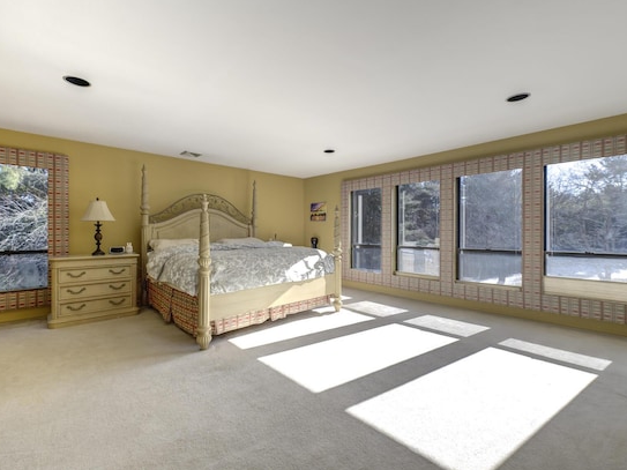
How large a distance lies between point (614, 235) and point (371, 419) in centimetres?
375

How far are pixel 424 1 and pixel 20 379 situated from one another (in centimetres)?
368

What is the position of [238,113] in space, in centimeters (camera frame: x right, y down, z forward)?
(-81, -129, 323)

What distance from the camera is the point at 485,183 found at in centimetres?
459

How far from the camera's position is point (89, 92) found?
8.88 ft

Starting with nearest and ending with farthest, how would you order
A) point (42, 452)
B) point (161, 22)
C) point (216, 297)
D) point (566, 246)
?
point (42, 452)
point (161, 22)
point (216, 297)
point (566, 246)

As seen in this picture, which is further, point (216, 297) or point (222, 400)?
point (216, 297)

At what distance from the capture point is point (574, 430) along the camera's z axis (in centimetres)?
181

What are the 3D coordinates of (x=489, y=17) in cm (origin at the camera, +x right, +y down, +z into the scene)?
(102, -126, 182)

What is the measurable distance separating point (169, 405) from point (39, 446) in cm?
63

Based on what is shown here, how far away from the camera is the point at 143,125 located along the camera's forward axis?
3.54 m

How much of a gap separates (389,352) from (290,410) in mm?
1257

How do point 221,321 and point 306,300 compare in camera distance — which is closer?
point 221,321

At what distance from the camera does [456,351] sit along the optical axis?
9.66 feet

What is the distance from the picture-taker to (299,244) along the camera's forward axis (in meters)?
7.04

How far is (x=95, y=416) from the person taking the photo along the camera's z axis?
1.80 m

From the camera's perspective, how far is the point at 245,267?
3.36 meters

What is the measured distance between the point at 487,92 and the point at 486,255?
2539 mm

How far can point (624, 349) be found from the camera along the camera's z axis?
3.08 m

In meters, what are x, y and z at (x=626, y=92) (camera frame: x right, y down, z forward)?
(2.84, -1.30, 2.91)

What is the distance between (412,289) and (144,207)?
446 centimetres

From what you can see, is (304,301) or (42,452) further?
(304,301)

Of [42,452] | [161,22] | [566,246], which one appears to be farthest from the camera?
[566,246]
